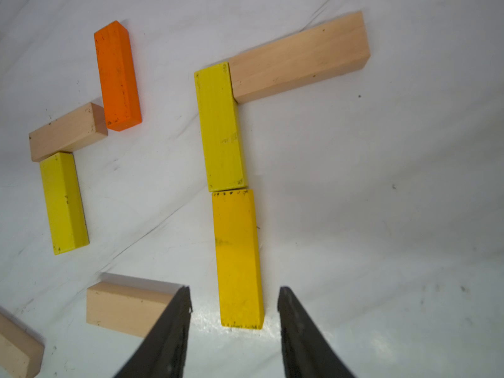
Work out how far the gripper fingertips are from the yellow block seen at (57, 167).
About 211 millimeters.
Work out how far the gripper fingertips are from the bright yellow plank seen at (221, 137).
About 101 millimeters.
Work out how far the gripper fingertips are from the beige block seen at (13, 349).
About 272 millimeters.
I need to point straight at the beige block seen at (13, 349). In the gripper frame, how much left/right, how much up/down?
Left 221 millimeters; down 149 millimeters.
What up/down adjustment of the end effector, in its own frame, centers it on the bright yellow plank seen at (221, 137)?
Up 46 millimeters.
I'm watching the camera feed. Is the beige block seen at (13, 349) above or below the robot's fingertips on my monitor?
Below.
